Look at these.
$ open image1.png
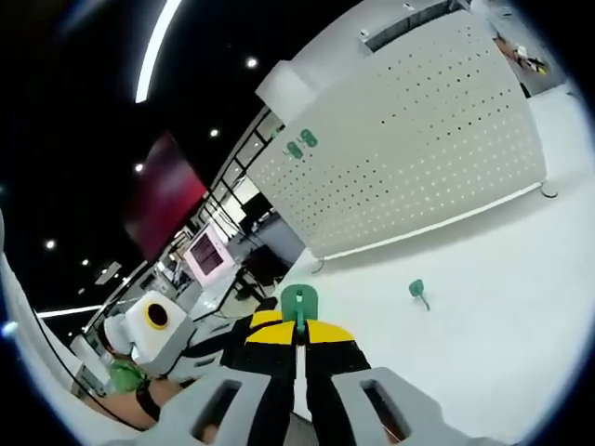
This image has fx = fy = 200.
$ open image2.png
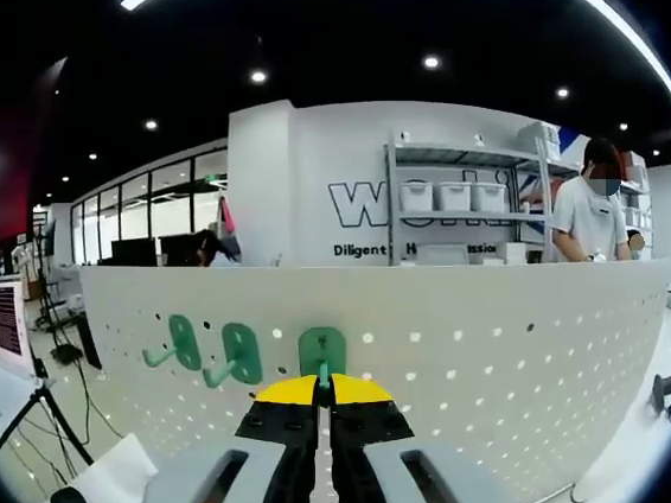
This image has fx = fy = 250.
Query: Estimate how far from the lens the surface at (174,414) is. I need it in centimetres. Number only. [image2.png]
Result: 16.6
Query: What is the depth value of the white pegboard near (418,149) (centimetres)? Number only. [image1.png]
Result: 29.8
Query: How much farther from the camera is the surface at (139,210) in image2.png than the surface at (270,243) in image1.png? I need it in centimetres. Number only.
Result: 83.5
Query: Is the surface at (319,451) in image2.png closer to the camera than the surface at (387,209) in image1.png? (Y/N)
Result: Y
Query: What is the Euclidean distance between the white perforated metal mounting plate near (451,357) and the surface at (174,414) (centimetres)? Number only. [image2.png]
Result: 24.4
